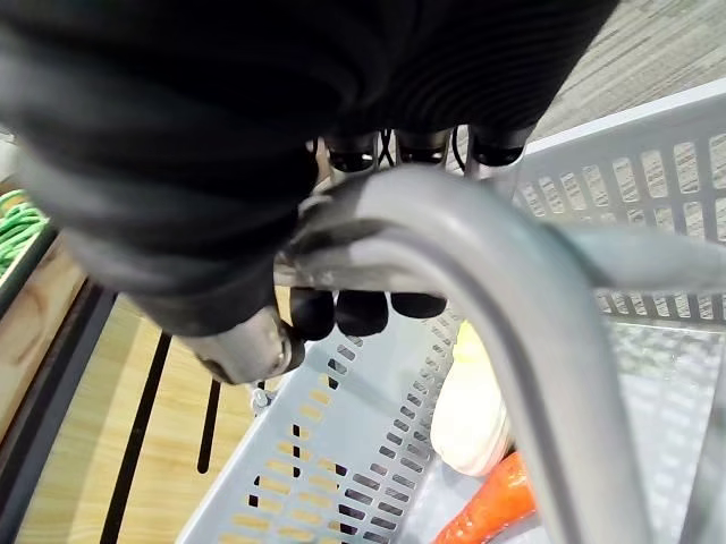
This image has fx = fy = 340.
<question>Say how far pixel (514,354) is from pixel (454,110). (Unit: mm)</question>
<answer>55</answer>
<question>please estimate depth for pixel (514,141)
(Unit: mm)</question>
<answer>103</answer>
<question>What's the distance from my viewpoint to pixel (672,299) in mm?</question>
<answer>239</answer>
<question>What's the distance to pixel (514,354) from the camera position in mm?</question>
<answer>62</answer>
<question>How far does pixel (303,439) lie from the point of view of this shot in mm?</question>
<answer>254</answer>
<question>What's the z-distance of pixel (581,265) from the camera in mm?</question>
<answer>63</answer>
